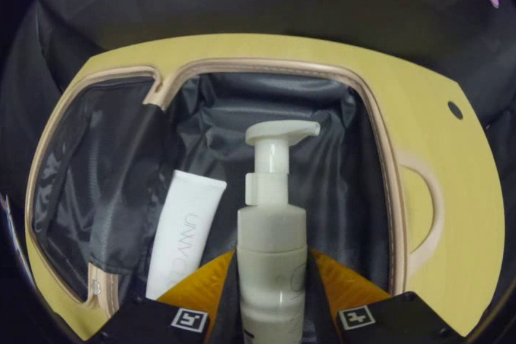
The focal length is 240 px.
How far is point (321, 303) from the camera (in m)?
0.08
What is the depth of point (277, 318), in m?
0.11
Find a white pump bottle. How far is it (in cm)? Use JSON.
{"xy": [272, 246], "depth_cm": 11.4}
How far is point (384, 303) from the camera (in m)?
0.07
